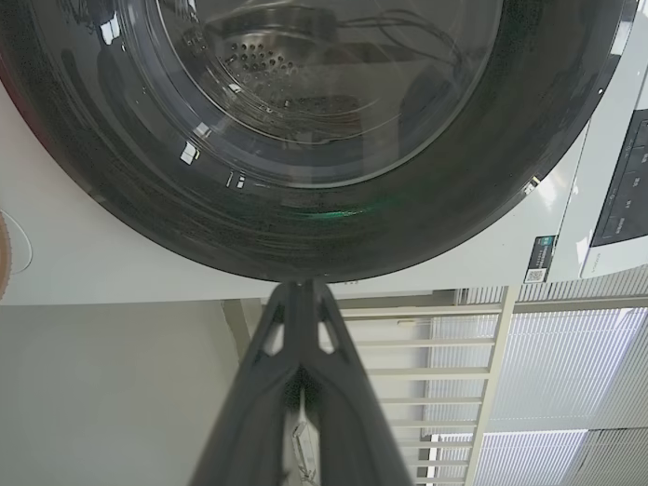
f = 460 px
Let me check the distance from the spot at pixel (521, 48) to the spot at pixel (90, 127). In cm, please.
35.9 centimetres

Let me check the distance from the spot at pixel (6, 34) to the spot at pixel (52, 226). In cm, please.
20.9 centimetres

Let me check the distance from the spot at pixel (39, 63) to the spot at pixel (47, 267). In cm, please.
25.3 centimetres

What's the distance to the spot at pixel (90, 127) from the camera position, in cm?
37.8 centimetres

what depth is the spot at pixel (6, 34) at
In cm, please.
32.7 centimetres

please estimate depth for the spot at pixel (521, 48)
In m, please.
0.344 metres

